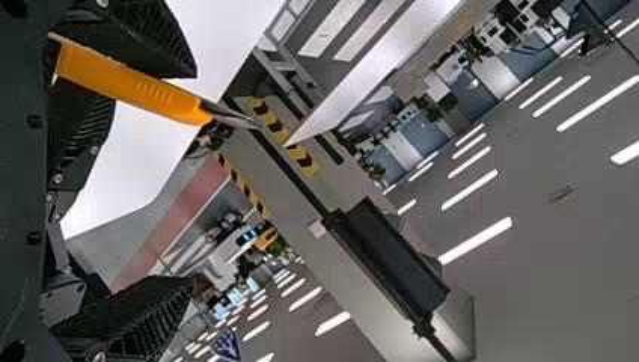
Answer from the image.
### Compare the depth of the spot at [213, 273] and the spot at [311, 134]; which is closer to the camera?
spot at [311, 134]

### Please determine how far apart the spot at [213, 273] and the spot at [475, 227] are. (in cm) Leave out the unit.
744

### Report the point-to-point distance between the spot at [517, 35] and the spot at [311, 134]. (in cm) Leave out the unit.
899

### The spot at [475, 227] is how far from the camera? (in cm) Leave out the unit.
467

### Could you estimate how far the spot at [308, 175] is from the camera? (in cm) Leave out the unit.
270

